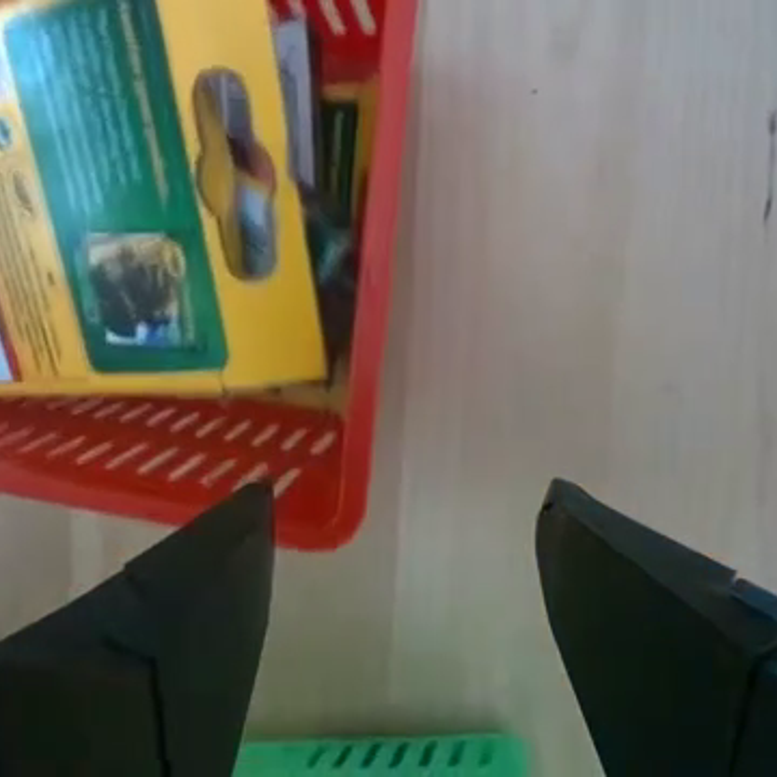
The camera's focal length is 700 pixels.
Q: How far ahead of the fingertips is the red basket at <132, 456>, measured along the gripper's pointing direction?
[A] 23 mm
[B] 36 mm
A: B
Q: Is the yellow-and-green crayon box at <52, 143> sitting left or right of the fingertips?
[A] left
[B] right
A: A
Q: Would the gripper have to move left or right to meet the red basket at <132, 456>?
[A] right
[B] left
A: B
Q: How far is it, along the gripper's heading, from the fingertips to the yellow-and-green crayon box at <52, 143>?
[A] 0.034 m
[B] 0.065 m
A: A
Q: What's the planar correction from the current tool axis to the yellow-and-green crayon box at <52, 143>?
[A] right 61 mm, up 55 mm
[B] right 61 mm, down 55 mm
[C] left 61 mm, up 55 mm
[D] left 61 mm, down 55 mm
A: C
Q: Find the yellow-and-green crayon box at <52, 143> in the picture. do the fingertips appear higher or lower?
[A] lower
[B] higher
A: A
